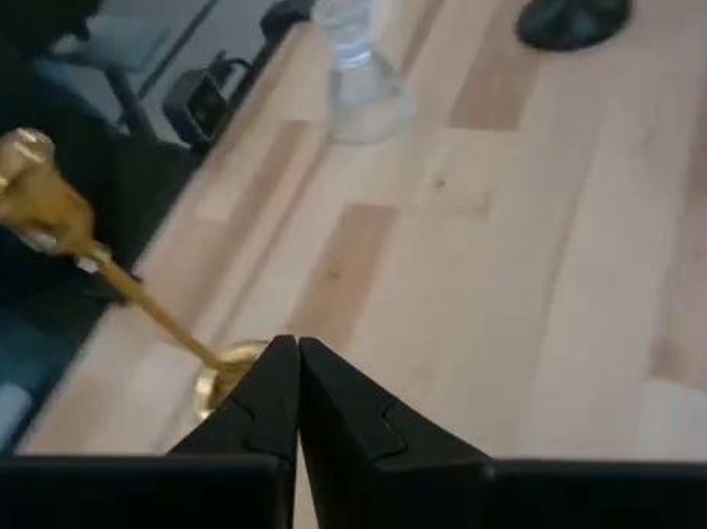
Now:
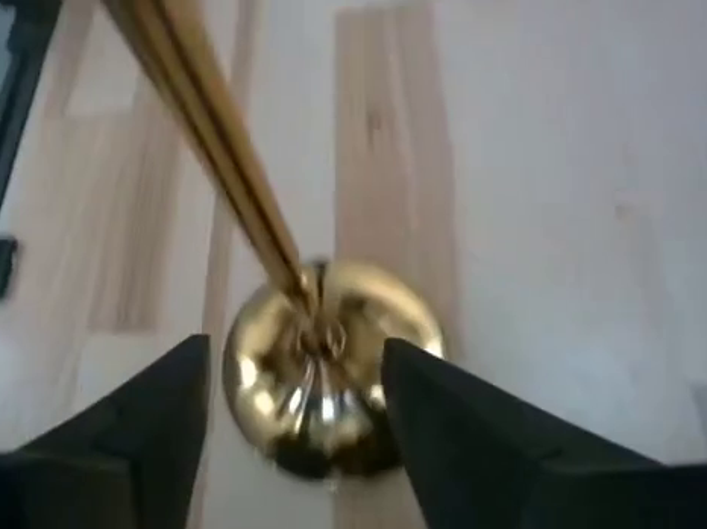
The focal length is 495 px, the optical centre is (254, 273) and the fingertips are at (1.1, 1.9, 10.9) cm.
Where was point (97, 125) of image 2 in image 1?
[206, 227]
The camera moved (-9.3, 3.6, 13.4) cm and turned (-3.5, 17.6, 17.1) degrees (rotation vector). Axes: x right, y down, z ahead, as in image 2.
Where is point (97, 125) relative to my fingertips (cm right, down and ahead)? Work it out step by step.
Match in image 1: (206, 227)
Lens distortion: small
Corrected for the turn = (206, 227) rotated by (3.5, -17.6, -17.1) degrees = (26, 233)
Disparity in y = 233 - 125 = 108 px
Pixels from centre = 233 - 273 = -40 px
Depth = (focal length * move down - pixels from centre * move ahead) / disparity = (495 * 3.6 - (-40) * 13.4) / 108 = (1782 - (-536)) / 108 = 2318 / 108 = 21.5 cm
Right of the camera = (x - centre x) * depth / focal length = (97 - 254) * 21.5 / 495 = -6.8 cm
Down from the camera = (y - centre y) * depth / focal length = (125 - 273) * 21.5 / 495 = -6.4 cm
Offset = (right, down, depth) - fingertips = (-6.8, -6.4, 21.5) - (1.1, 1.9, 10.9) = (-7.9, -8.3, 10.6) cm
If I closed now, would that point be between the fingertips? no
